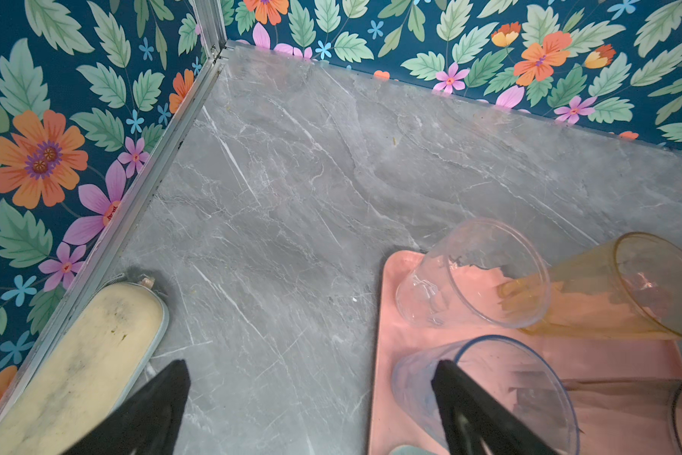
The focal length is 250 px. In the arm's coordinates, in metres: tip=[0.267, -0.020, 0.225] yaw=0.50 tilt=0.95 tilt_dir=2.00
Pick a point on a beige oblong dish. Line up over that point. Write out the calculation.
Beige oblong dish: at (84, 380)
Spot straight below the gripper: (298, 372)
Offset right in the image ~ -0.191 m
Offset up in the image ~ -0.005 m
Image right, in the arm's axes = (cos(yaw), sin(yaw)) = (cos(0.50), sin(0.50)) = (0.878, 0.479)
Image up, in the arm's axes = (-sin(yaw), cos(yaw)) = (-0.479, 0.878)
Move = offset right * image right + offset up * image up = -0.191 * (0.878, 0.479) + (-0.005) * (-0.479, 0.878) = (-0.165, -0.096) m
Target = tip + move = (0.267, -0.020) + (-0.165, -0.096) = (0.102, -0.116) m
Length of the move = sqrt((-0.165)**2 + (-0.096)**2) = 0.191 m
Lined up before moving (within 0.02 m)? 0.191 >= 0.02, so no
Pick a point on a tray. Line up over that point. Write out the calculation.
Tray: at (579, 359)
Spot straight below the gripper: (298, 372)
Offset right in the image ~ 0.348 m
Offset up in the image ~ 0.012 m
Image right, in the arm's axes = (cos(yaw), sin(yaw)) = (cos(0.50), sin(0.50)) = (0.878, 0.479)
Image up, in the arm's axes = (-sin(yaw), cos(yaw)) = (-0.479, 0.878)
Move = offset right * image right + offset up * image up = 0.348 * (0.878, 0.479) + 0.012 * (-0.479, 0.878) = (0.300, 0.177) m
Target = tip + move = (0.267, -0.020) + (0.300, 0.177) = (0.567, 0.157) m
Length of the move = sqrt(0.300**2 + 0.177**2) = 0.348 m
Lined up before moving (within 0.02 m)? 0.348 >= 0.02, so no
